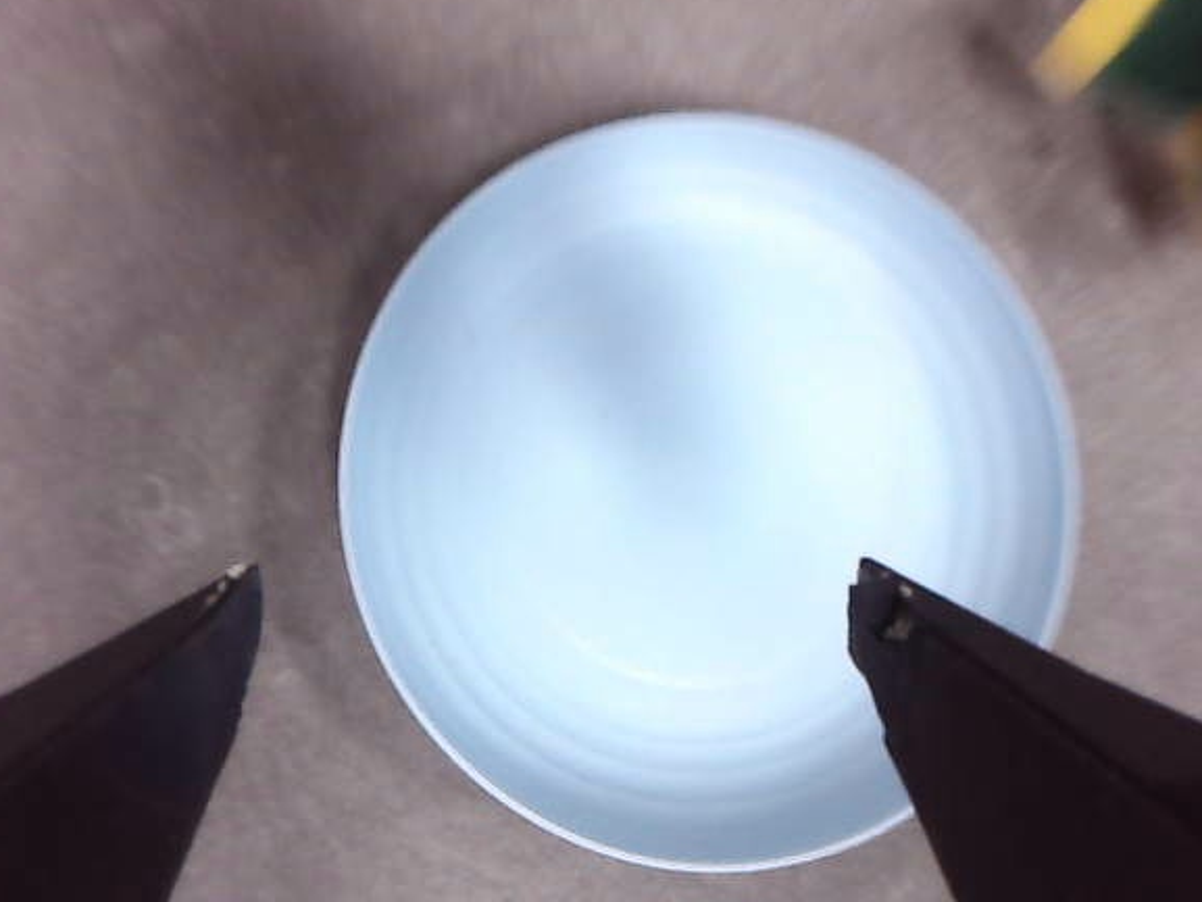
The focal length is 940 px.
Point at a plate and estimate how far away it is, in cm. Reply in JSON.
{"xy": [700, 361], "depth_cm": 28.5}
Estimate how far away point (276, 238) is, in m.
0.284
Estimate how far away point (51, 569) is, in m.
0.267
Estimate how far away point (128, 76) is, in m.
0.287
